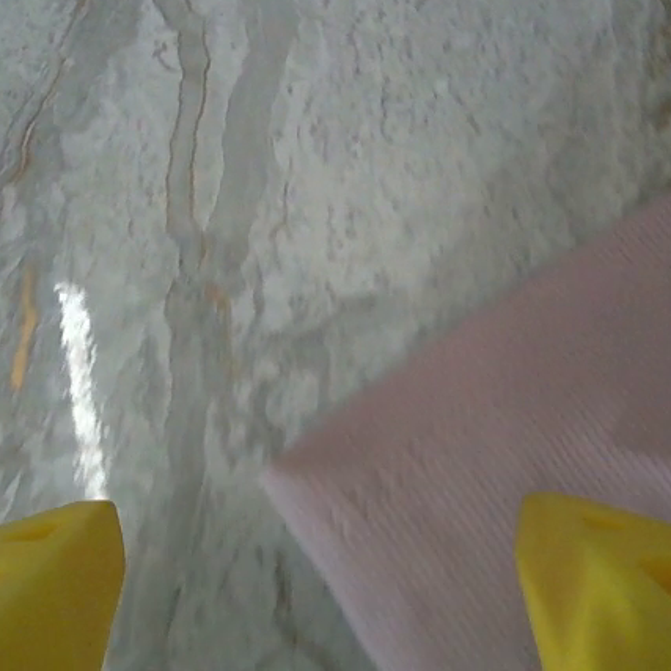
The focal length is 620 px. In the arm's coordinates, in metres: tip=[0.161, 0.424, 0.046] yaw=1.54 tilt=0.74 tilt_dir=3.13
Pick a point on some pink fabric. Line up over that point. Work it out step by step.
Pink fabric: at (641, 379)
Where the gripper would land: (323, 517)
Gap right in the image ≈ 0.064 m
Gap up in the image ≈ 0.025 m
Image right, in the arm's axes = (cos(yaw), sin(yaw)) = (cos(1.54), sin(1.54)) = (0.031, 1.000)
Image up, in the arm's axes = (-sin(yaw), cos(yaw)) = (-1.000, 0.031)
Move = gap right · image right + gap up · image up = 0.064 · (0.031, 1.000) + 0.025 · (-1.000, 0.031) = (-0.023, 0.065) m
Goal = tip + move = (0.161, 0.424) + (-0.023, 0.065) = (0.138, 0.489) m
Distance to move = √((-0.023)² + 0.065²) = 0.069 m
Lined up already (within 0.02 m)? 0.069 ≥ 0.02, so no
